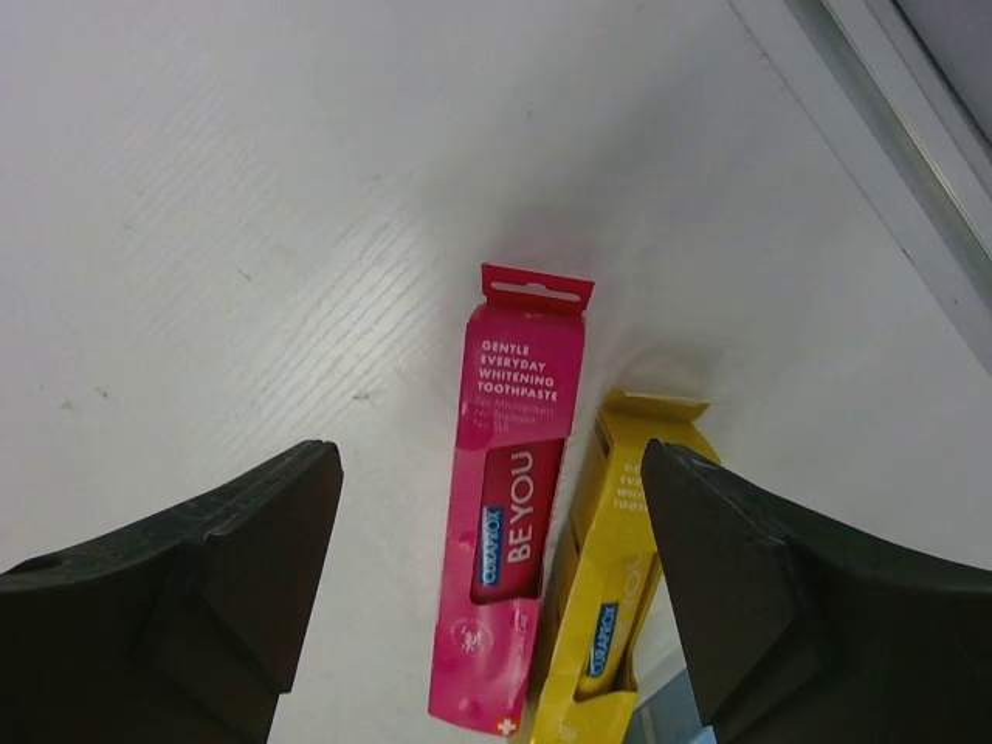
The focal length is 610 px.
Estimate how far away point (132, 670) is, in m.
0.068
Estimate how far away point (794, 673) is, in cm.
7.8
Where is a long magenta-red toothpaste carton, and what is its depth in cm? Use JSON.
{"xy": [524, 334], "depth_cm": 18.3}
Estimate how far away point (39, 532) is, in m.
0.251
